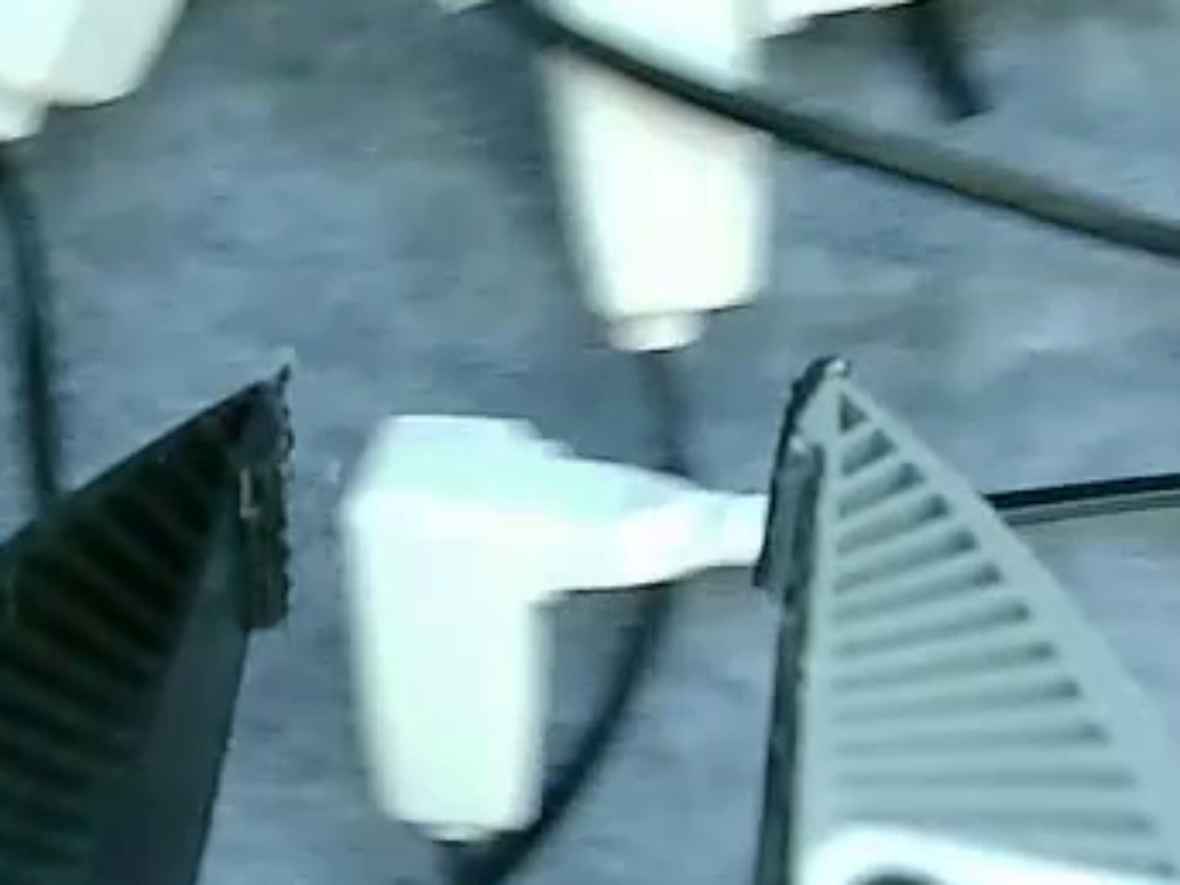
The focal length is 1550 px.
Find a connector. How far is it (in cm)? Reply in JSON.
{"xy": [464, 608], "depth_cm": 19.8}
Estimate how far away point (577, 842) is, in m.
0.233
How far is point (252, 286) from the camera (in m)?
0.218
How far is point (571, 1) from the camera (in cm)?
17.2
